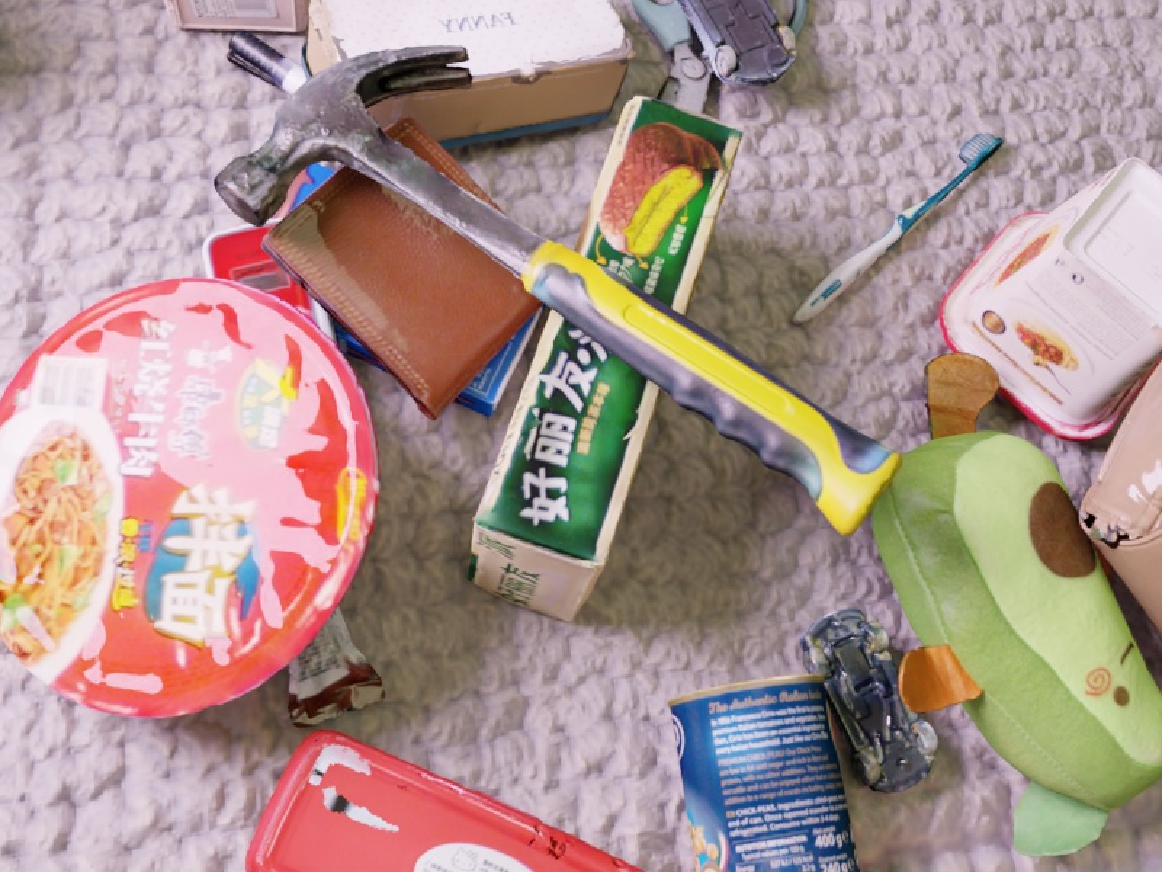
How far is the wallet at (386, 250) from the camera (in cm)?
66.6
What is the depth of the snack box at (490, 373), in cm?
70.3
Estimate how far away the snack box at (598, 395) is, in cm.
66.1
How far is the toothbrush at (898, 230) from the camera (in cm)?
77.9
